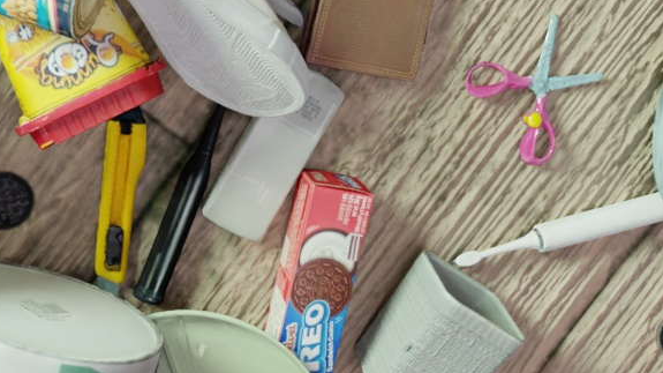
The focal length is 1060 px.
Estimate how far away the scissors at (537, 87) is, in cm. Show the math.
Edges: (477, 63), (549, 159)
Physical size across the line of sight: about 10.5 cm
Apparent size = sqrt((549 - 477)^2 + (159 - 63)^2) = 120 px
Depth = focal length * physical size / apparent size = 1060 * 10.5 / 120 = 92.8 cm
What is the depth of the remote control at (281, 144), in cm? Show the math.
Edges: (319, 73), (226, 230)
Physical size across the line of sight: about 15.1 cm
Apparent size = sqrt((319 - 226)^2 + (230 - 73)^2) = 182 px
Depth = focal length * physical size / apparent size = 1060 * 15.1 / 182 = 87.9 cm
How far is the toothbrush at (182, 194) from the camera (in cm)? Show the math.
Edges: (222, 107), (145, 303)
Physical size across the line of sight: about 17.1 cm
Apparent size = sqrt((222 - 145)^2 + (303 - 107)^2) = 211 px
Depth = focal length * physical size / apparent size = 1060 * 17.1 / 211 = 85.9 cm
